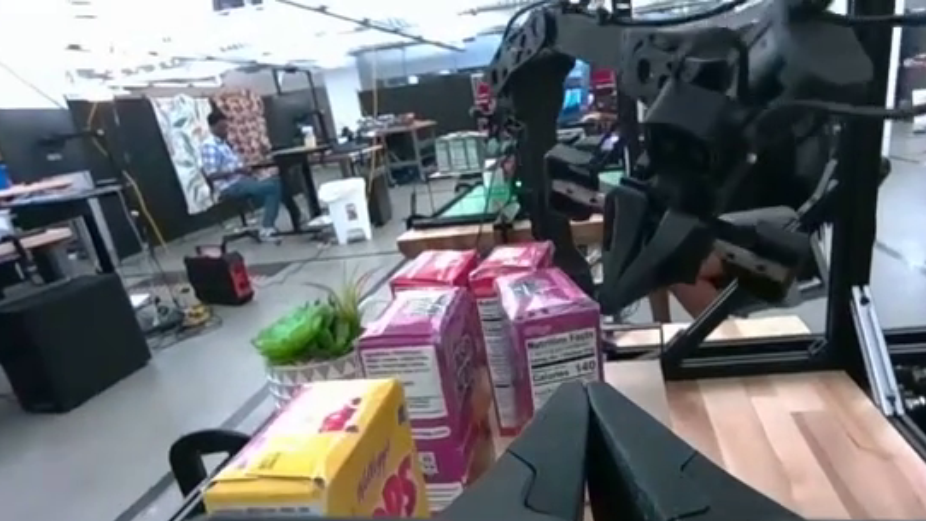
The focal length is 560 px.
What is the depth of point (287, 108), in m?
4.942
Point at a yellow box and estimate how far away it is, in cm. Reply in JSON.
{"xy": [327, 463], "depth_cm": 17.2}
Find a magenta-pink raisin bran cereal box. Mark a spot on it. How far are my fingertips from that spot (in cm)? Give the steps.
Where the fingertips would meet: at (589, 408), depth ≈ 11.0 cm
Magenta-pink raisin bran cereal box: at (552, 315), depth ≈ 27.3 cm
Ahead = object depth − fingertip depth = 27.3 − 11.0 = 16.3 cm
Right of the fingertips ≈ -0.3 cm
Down from the fingertips ≈ -1.8 cm
Distance = √(ahead² + right² + down²) = √(16.3² + (-0.3)² + (-1.8)²) = 16.4 cm
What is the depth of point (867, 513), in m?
0.478
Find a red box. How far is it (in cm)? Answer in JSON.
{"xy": [525, 257], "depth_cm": 37.4}
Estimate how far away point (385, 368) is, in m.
0.271
